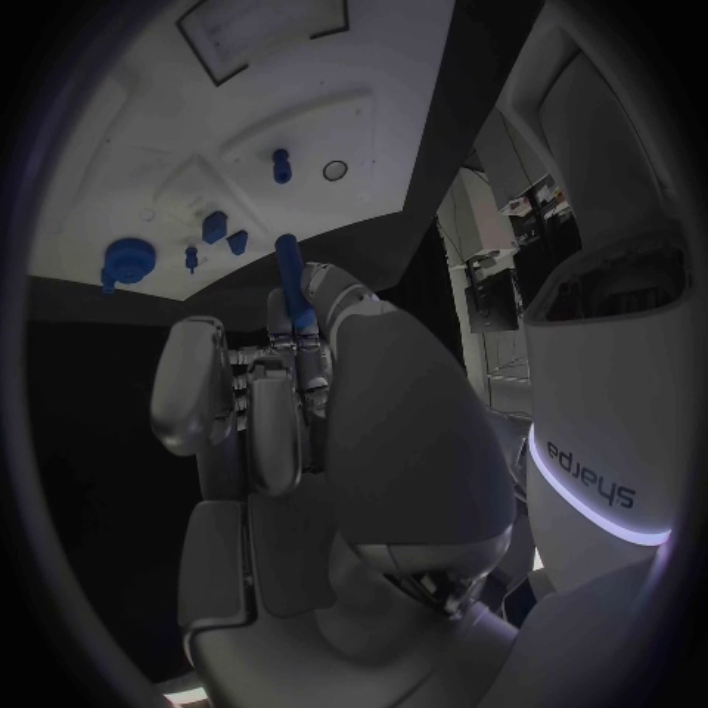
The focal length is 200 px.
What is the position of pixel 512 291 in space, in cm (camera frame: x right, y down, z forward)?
(116.0, -35.4, 110.5)

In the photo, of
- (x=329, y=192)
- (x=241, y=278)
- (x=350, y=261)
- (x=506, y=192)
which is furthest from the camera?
(x=506, y=192)

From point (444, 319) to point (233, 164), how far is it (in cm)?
145.8

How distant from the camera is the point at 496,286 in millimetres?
1259

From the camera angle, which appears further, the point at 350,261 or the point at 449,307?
the point at 449,307

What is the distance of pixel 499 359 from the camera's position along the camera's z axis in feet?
9.349

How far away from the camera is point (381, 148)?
5.48 inches

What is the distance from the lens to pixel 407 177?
0.604ft

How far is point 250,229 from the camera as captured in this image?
0.621 ft

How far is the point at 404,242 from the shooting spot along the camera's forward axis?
361 mm

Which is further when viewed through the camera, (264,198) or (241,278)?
(241,278)

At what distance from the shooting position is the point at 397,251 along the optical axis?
0.397 meters

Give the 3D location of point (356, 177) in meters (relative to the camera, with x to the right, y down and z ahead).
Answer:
(0.006, -0.138, 0.165)

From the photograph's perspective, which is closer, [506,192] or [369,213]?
[369,213]

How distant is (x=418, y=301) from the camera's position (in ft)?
4.446

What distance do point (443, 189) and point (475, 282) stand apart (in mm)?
1393

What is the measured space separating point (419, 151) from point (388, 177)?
41 mm

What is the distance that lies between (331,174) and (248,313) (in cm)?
42.8

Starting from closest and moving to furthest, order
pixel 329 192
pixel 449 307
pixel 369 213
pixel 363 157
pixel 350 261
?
1. pixel 363 157
2. pixel 329 192
3. pixel 369 213
4. pixel 350 261
5. pixel 449 307

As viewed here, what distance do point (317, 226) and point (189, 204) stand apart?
155 millimetres

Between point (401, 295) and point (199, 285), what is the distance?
4.207ft

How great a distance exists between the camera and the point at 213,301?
0.337 m

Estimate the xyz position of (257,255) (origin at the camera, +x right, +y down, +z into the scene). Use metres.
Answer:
(-0.131, -0.110, 0.249)
